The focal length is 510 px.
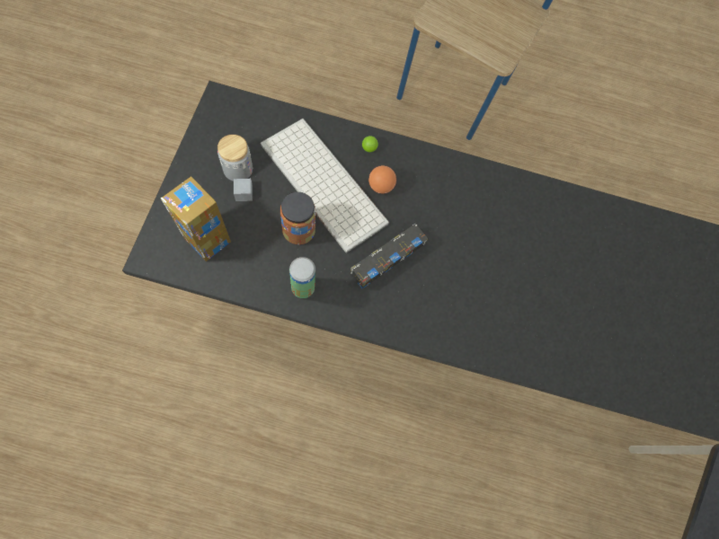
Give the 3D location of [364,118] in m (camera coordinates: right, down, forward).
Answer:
(0.023, -0.700, 2.346)

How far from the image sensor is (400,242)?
1.186 metres

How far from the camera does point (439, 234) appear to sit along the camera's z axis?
49.09 inches

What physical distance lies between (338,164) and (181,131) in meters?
1.256

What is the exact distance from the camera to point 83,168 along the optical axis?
212.9cm

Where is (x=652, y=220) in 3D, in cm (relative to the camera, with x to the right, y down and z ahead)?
(76.2, -12.7, 131.8)

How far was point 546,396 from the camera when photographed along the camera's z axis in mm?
1999

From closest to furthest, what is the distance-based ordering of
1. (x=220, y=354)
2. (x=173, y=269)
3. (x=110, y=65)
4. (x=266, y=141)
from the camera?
(x=173, y=269), (x=266, y=141), (x=220, y=354), (x=110, y=65)

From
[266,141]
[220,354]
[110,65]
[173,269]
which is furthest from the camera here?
[110,65]

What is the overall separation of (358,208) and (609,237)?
0.645 m

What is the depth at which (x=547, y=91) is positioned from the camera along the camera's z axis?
250.1cm

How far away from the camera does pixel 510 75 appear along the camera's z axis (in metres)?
2.423

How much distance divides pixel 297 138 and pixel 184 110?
1.230 meters

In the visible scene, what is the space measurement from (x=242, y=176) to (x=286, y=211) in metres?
0.208

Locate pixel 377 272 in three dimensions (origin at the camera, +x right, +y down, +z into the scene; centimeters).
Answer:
(4.2, 0.7, 115.7)

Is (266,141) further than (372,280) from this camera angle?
Yes

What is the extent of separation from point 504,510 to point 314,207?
1.406 metres

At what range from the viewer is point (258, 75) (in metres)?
2.368

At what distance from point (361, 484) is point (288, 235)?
3.588ft

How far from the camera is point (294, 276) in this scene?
103.6 centimetres

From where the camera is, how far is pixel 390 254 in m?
1.174

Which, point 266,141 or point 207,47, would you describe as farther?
point 207,47

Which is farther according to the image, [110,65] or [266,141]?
[110,65]
